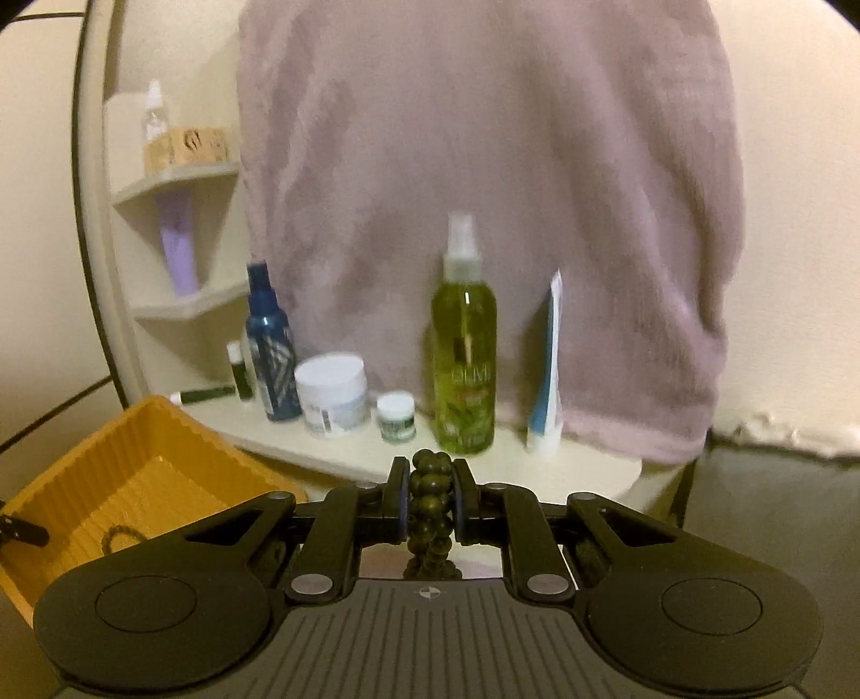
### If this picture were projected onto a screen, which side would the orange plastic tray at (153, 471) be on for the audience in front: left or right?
left

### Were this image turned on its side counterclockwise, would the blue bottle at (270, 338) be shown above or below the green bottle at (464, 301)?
below

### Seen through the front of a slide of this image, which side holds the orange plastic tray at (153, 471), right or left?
left

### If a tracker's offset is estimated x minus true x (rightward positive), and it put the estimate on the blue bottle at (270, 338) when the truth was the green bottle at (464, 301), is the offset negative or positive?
negative

